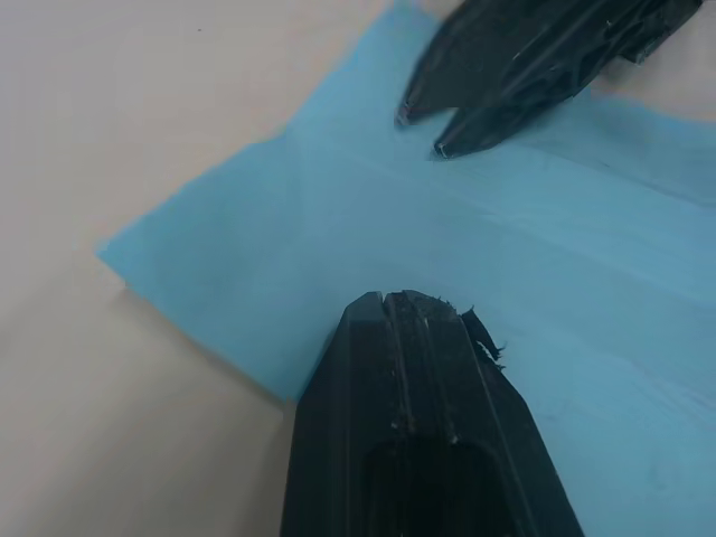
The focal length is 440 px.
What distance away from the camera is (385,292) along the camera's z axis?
9.9cm

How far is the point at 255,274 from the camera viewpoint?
0.097 m

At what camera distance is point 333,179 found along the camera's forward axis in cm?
11.4

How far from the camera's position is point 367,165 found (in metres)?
0.117

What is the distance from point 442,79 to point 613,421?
8.9cm

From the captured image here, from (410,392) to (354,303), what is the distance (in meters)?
0.023

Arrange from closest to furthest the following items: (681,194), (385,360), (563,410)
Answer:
(385,360) → (563,410) → (681,194)

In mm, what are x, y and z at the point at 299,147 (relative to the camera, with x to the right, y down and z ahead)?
(-16, -32, 116)

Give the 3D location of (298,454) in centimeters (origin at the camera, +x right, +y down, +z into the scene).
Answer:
(-0.8, 2.6, 6.1)

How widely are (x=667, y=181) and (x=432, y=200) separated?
63mm

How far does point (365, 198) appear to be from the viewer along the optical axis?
11.3cm

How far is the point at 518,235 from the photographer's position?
4.27 inches

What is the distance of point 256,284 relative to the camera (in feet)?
0.314

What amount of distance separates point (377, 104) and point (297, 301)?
0.207 ft

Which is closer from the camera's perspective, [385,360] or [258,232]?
[385,360]

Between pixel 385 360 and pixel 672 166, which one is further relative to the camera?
pixel 672 166

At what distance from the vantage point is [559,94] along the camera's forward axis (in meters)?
0.114

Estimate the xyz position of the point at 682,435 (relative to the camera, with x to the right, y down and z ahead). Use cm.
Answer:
(6.2, 3.2, 8.3)

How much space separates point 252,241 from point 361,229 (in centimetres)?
2.7

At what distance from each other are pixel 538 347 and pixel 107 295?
0.090m

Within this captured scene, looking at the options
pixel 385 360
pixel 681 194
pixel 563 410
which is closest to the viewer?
pixel 385 360

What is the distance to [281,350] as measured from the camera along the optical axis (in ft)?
0.288

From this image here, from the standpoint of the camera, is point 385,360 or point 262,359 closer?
point 385,360
